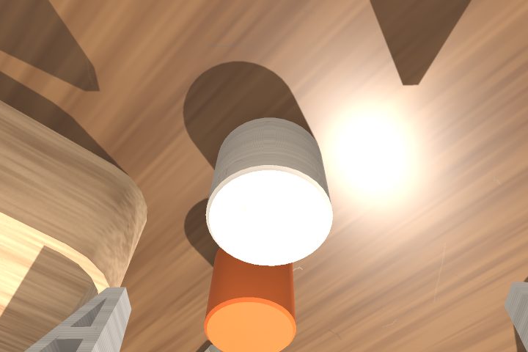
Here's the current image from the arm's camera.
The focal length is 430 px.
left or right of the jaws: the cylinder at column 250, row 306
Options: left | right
left
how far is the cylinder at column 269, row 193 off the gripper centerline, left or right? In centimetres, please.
1.2 cm left
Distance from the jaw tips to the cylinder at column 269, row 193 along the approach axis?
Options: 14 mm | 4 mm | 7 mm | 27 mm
27 mm
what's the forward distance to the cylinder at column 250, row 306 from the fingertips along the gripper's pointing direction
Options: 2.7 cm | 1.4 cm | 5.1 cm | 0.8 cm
2.7 cm
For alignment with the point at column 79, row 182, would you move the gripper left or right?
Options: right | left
left
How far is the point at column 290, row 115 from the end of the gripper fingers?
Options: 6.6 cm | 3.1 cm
6.6 cm
